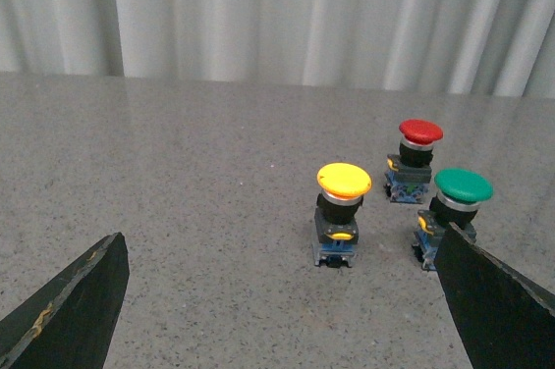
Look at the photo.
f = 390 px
### Any idea how wide the red-capped button seen at <420, 131> is? A rough figure will do.
4 centimetres.

### What's the grasp width for the yellow cap seen at <344, 181>? A rough figure will do.
4 centimetres.

### So how far away from us is the yellow cap seen at <344, 181> in this picture? A rough figure will do.
28 centimetres.

